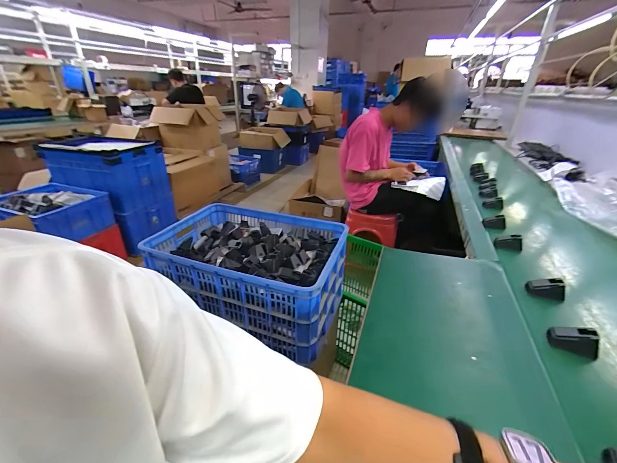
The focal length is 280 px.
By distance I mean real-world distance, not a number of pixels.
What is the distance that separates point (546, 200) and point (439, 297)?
146.0 centimetres

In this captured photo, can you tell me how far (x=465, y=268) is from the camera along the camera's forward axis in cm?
70.1

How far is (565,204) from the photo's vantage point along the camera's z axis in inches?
43.02

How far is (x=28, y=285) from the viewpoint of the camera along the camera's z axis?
0.488 feet

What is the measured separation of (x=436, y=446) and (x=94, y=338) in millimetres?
311

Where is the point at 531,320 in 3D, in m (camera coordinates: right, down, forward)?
(0.453, 0.181, 0.571)

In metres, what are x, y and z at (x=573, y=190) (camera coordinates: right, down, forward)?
(1.067, -0.164, 1.134)

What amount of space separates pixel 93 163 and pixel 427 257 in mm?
2182

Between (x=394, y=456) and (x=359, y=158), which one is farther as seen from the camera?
(x=359, y=158)

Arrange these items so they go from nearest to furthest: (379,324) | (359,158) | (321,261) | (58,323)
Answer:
1. (58,323)
2. (379,324)
3. (321,261)
4. (359,158)

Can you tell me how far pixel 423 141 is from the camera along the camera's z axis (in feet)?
8.218

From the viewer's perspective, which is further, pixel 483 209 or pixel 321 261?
pixel 483 209

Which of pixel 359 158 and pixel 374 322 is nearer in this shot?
pixel 374 322

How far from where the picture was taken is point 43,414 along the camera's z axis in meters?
0.146

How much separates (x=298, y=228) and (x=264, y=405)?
2.719 ft

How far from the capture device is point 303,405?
0.877 ft

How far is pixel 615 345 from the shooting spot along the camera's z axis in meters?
0.517

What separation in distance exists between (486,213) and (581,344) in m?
0.657

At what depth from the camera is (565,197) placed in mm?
1134

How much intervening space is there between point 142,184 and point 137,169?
0.112m

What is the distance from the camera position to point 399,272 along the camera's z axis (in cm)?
70.7

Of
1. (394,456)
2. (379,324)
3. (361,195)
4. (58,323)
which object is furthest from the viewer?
(361,195)

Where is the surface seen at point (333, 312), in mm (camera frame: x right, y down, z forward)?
(93, 302, 1044)
